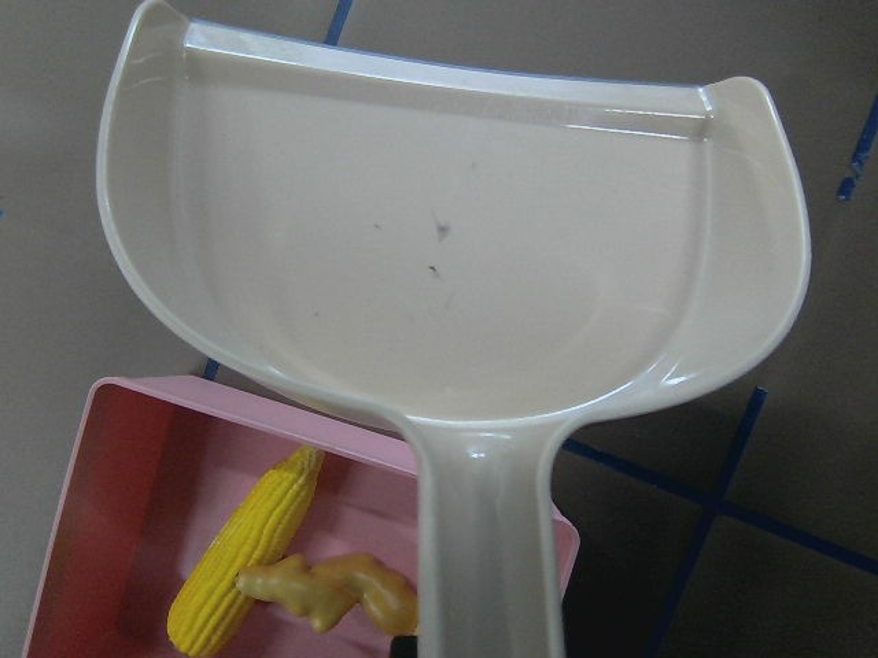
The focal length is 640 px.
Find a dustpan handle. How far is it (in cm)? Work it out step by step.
Location: (489, 596)
Endpoints: (419, 545), (554, 540)
Apparent span = sqrt((554 - 419)^2 + (545 - 540)^2) = 135 px
True span: about 3.1 cm
Depth = focal length * true span / apparent span = 640 * 3.1 / 135 = 14.7 cm
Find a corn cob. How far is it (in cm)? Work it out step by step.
Location: (209, 610)
Endpoints: (220, 533), (269, 563)
Apparent span = sqrt((269 - 220)^2 + (563 - 533)^2) = 57 px
True span: about 4.2 cm
Depth = focal length * true span / apparent span = 640 * 4.2 / 57 = 47.2 cm
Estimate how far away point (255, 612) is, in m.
0.472
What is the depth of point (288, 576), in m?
0.432
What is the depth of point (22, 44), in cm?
47.1
